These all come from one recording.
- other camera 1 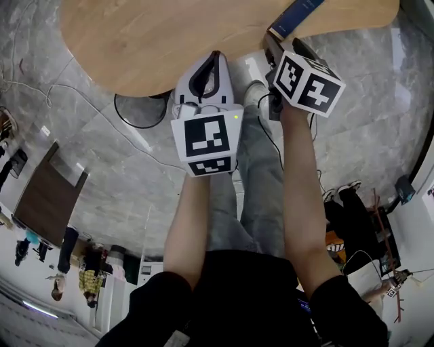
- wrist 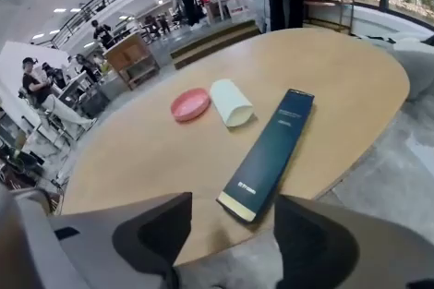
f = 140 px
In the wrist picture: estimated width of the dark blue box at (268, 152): 4.2 cm
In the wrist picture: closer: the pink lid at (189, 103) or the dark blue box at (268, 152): the dark blue box
